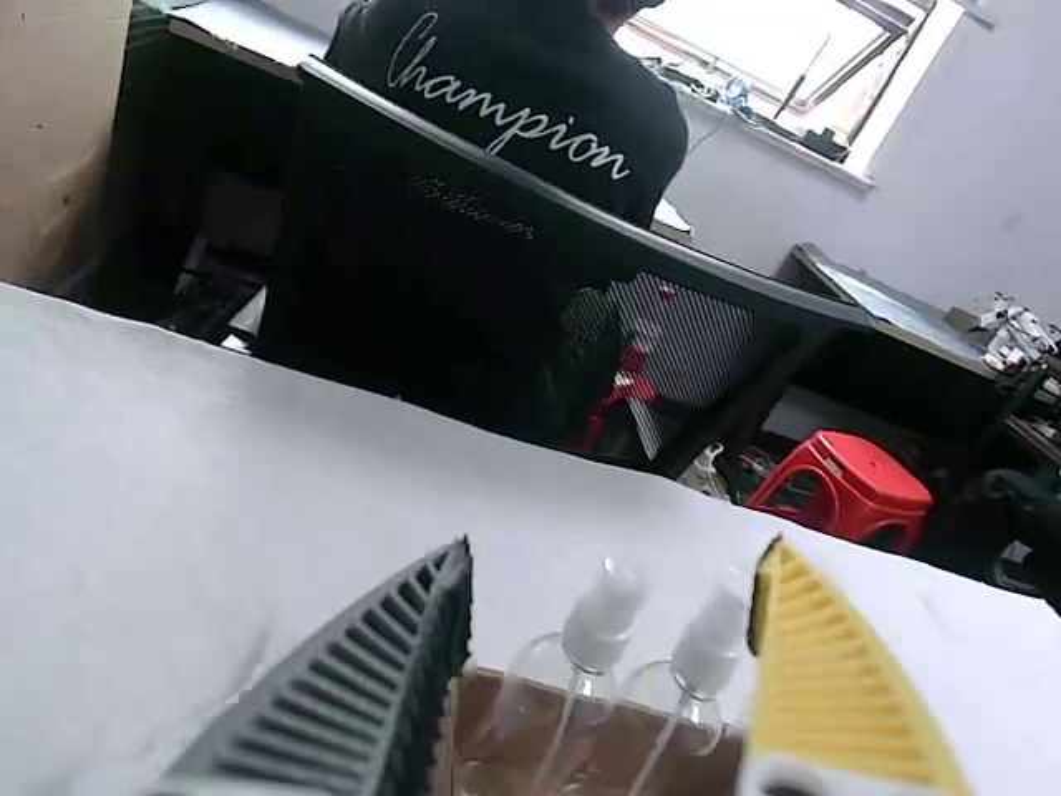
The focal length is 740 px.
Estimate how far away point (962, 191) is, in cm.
235.8
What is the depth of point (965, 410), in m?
2.196
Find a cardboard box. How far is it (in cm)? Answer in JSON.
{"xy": [60, 45], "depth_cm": 101.9}
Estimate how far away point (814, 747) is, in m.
0.090
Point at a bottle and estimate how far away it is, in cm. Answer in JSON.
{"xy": [557, 689], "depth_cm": 27.1}
